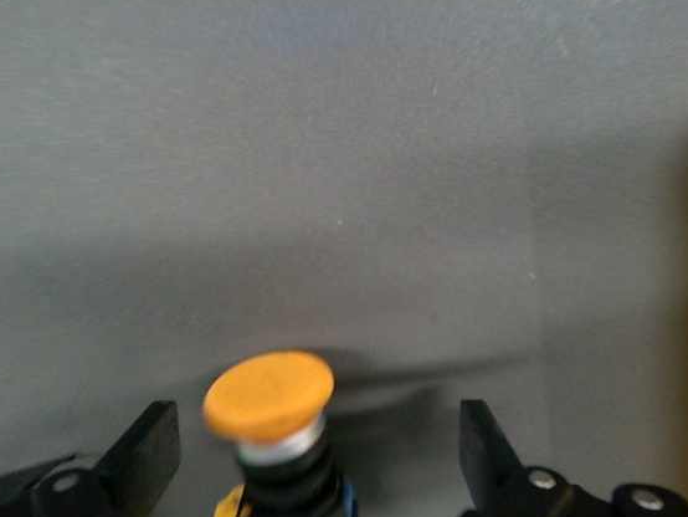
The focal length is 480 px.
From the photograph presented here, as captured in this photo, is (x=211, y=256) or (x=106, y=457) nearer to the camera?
(x=106, y=457)

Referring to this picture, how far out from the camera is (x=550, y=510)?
3.75 inches

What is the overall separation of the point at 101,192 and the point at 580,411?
6.95 inches

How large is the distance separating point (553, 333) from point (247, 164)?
11.4cm

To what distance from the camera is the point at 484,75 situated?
141mm

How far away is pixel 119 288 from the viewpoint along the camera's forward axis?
158 mm

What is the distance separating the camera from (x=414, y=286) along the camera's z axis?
0.517 ft

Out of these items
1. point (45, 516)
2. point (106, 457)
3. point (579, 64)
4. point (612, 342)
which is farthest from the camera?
point (612, 342)

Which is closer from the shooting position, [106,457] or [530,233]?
[106,457]

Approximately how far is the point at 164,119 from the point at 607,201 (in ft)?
0.457

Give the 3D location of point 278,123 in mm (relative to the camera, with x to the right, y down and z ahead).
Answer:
(-20, -41, 145)

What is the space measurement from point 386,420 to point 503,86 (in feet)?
0.382

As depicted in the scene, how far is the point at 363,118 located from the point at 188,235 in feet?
0.218

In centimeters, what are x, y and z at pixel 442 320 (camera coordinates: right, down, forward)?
(3.3, 2.0, 16.0)

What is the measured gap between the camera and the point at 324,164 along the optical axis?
0.148 m

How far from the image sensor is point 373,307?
16.0cm

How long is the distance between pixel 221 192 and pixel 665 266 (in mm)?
143

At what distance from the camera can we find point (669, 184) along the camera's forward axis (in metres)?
0.147

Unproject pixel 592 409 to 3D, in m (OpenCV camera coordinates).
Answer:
(0.086, 0.052, 0.167)

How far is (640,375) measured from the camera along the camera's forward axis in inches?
6.42

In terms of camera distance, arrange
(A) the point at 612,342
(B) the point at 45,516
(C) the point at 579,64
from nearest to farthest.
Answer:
(B) the point at 45,516
(C) the point at 579,64
(A) the point at 612,342

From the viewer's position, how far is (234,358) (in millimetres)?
164

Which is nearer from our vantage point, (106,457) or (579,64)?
(106,457)
